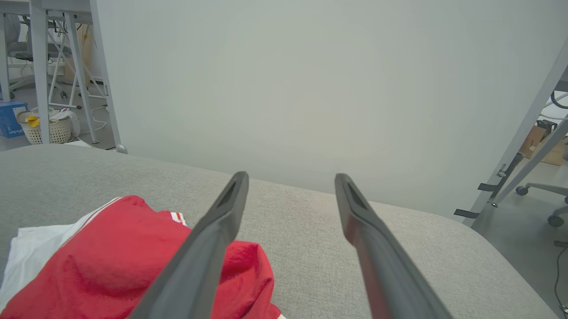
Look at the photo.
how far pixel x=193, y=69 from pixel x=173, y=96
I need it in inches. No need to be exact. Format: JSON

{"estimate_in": 4}

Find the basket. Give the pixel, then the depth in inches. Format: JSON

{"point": [59, 132], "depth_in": 43}

